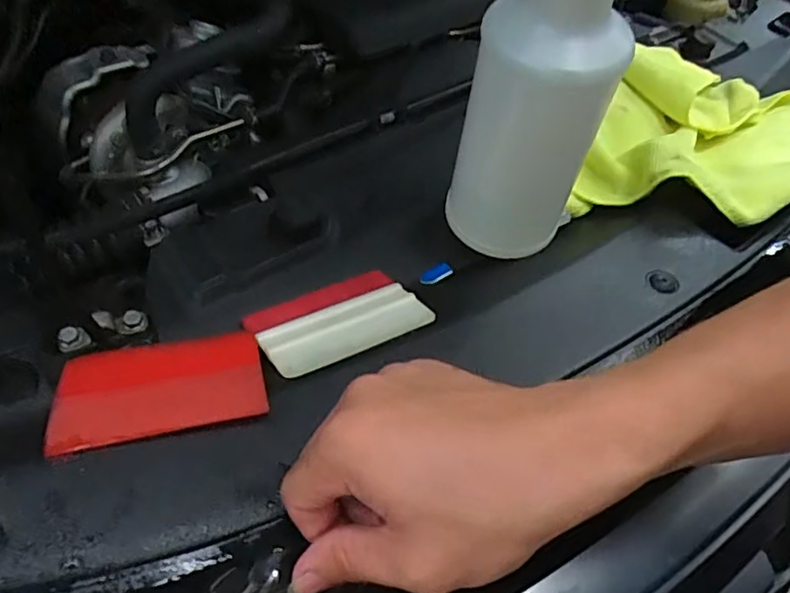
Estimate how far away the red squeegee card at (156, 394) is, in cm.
31.4
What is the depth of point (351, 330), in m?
0.361
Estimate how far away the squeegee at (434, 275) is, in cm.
42.4
